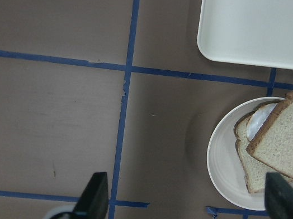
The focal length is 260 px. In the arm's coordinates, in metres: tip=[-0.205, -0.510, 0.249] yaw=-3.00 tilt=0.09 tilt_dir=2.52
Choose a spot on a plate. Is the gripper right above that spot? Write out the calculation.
Plate: at (222, 169)
Going straight down, the gripper lands at: (161, 95)
Gap right in the image ≈ 0.102 m
Gap up in the image ≈ -0.130 m
Image right, in the arm's axes = (cos(yaw), sin(yaw)) = (cos(-3.00), sin(-3.00)) = (-0.990, -0.141)
Image up, in the arm's axes = (-sin(yaw), cos(yaw)) = (0.141, -0.990)
Move = gap right * image right + gap up * image up = 0.102 * (-0.990, -0.141) + (-0.130) * (0.141, -0.990) = (-0.119, 0.114) m
Goal = tip + move = (-0.205, -0.510) + (-0.119, 0.114) = (-0.324, -0.396) m
Distance to move = sqrt((-0.119)^2 + 0.114^2) = 0.165 m
Lined up (within 0.02 m)? 0.165 >= 0.02, so no
